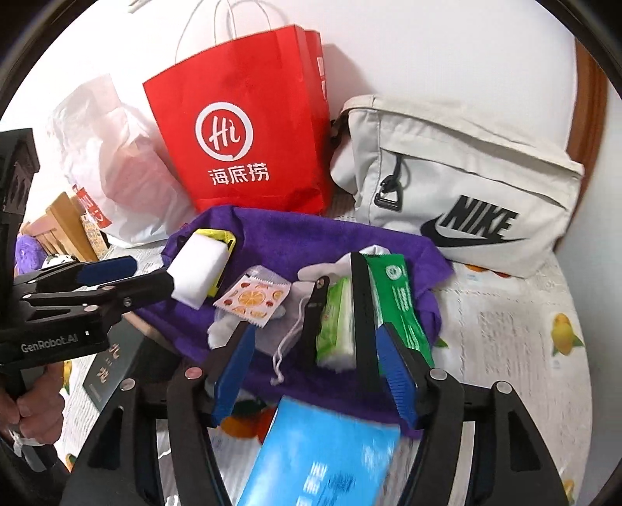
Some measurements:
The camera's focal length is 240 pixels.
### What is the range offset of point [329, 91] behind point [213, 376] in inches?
By about 8.9 in.

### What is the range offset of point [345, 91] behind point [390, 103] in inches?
By about 4.0 in.

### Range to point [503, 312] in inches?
Close to 8.6 in.

